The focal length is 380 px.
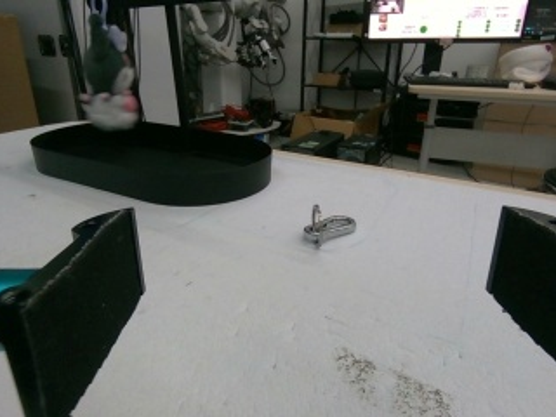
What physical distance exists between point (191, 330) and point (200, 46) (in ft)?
9.686

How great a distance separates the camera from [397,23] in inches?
60.38

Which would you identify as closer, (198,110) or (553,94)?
(553,94)

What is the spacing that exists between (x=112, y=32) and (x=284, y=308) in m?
0.395

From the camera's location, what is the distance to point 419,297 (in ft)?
0.710

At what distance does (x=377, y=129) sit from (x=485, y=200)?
2.529 meters

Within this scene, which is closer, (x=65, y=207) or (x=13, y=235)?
(x=13, y=235)

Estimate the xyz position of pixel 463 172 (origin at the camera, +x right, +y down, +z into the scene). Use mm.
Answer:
(1189, -228, 2428)

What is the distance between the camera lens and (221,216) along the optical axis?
31.4 centimetres

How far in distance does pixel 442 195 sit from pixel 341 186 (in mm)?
96

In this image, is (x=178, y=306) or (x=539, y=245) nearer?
(x=539, y=245)

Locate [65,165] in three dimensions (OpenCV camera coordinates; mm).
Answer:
(-216, -43, 379)

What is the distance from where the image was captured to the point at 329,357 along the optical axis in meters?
0.174

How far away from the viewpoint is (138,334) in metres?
0.186

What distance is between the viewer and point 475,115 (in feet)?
7.254

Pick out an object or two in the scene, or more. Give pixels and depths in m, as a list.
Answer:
- tray (153, 162): 0.447 m

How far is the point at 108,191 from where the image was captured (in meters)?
0.359

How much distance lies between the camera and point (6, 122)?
1.799m
